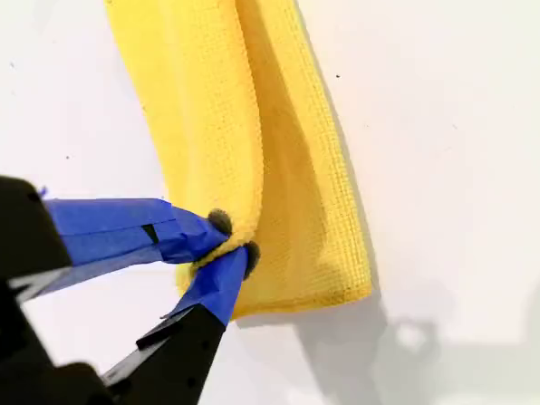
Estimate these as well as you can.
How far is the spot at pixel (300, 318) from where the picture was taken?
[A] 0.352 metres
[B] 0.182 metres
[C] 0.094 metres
B

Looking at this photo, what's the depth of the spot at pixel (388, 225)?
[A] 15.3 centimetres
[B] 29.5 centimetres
A

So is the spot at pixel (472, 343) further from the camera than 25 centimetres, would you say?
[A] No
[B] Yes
A

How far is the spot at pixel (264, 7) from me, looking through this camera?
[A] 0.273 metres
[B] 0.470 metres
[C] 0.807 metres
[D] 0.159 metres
D

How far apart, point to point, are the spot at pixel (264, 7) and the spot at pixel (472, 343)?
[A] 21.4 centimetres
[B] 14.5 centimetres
B

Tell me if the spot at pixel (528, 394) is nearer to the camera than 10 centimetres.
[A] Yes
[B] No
B

